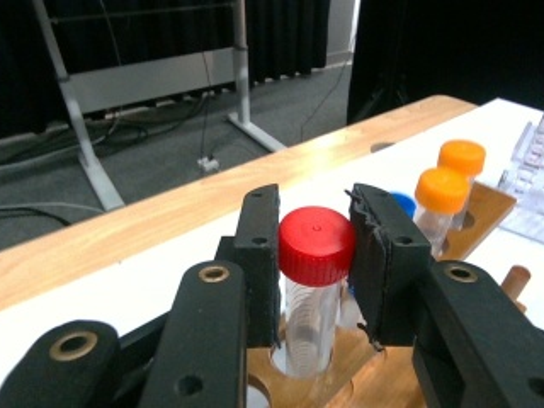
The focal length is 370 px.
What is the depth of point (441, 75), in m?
1.307
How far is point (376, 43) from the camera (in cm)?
140.5
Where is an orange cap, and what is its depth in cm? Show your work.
Location: (444, 187)
Edge pixels: (419, 182), (464, 198)
Span in pixels = sqrt((464 - 419)**2 + (198 - 182)**2) = 48 px
Physical span ~ 1.9 cm
Depth = focal length * physical span / span in pixels = 370 * 1.9 / 48 = 14.6 cm
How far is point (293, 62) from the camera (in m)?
2.431
